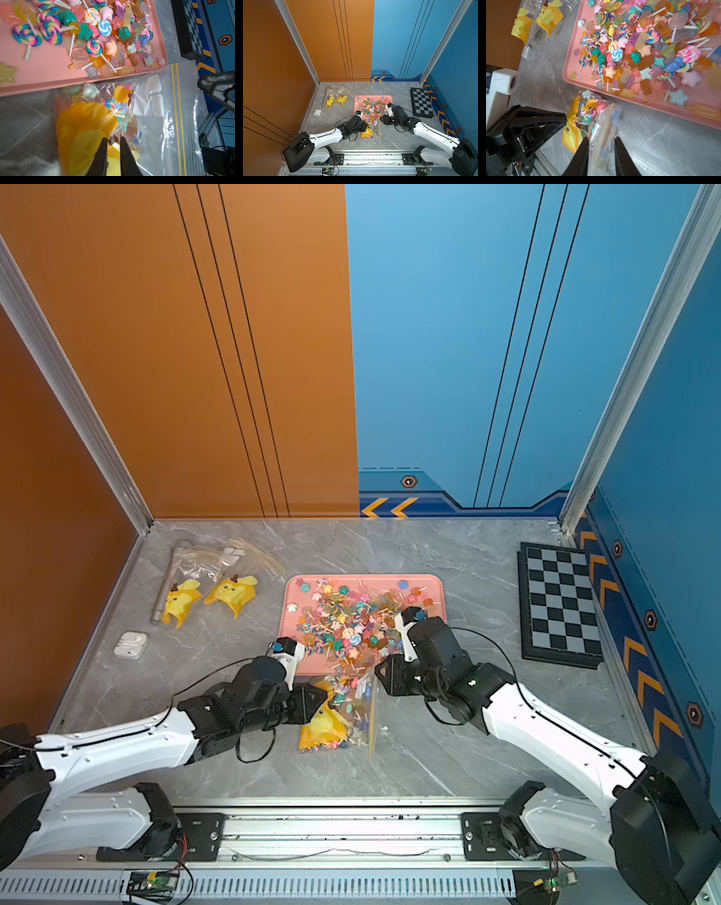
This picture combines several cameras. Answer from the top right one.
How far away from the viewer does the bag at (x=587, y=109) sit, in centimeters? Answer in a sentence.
Along the camera's viewing axis, the bag at (x=587, y=109) is 19.1 centimeters out.
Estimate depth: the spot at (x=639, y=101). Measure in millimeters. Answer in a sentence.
The estimated depth of the spot at (x=639, y=101) from the camera is 187 millimeters.
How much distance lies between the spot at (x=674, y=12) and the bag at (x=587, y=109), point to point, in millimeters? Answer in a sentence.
The real-world distance between the spot at (x=674, y=12) and the bag at (x=587, y=109) is approximately 214 millimeters.
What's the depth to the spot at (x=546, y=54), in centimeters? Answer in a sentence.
From where the picture was taken, the spot at (x=546, y=54) is about 39.5 centimeters away.
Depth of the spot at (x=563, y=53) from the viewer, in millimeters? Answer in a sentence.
The spot at (x=563, y=53) has a depth from the camera of 337 millimeters.
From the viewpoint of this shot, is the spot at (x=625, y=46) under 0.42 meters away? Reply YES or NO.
YES
